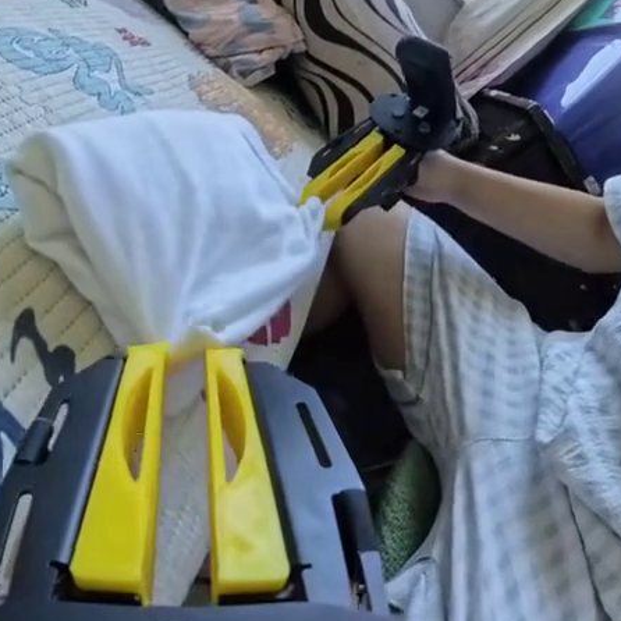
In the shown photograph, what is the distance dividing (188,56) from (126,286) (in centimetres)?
43.9

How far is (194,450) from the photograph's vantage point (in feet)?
0.577

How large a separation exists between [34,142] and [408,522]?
0.364 metres

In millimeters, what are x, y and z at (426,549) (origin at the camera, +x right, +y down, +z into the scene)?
(99, 174, 265)

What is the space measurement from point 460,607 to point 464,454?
128 millimetres

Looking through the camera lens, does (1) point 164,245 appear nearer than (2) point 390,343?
Yes

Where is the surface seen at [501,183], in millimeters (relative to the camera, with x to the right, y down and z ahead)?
(209, -133, 396)

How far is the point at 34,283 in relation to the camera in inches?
5.75

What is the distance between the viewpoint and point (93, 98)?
0.243 m

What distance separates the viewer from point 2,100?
6.81 inches

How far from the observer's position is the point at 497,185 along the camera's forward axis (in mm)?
395

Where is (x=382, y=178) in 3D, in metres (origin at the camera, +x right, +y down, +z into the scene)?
(0.063, -0.107, 0.322)

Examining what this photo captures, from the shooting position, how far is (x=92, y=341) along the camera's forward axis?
158 millimetres

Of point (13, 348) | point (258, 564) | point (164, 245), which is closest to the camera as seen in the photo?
point (258, 564)

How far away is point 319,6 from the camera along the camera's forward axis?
0.543m

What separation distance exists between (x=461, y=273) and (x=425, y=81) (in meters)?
0.202

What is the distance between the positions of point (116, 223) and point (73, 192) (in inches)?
0.93

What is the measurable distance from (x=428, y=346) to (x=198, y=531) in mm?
300

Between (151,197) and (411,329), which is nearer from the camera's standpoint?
(151,197)

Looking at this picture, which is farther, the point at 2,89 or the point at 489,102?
the point at 489,102

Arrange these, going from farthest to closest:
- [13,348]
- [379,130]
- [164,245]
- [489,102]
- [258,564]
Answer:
1. [489,102]
2. [379,130]
3. [164,245]
4. [13,348]
5. [258,564]

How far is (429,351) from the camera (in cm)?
39.5

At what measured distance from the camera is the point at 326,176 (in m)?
0.326
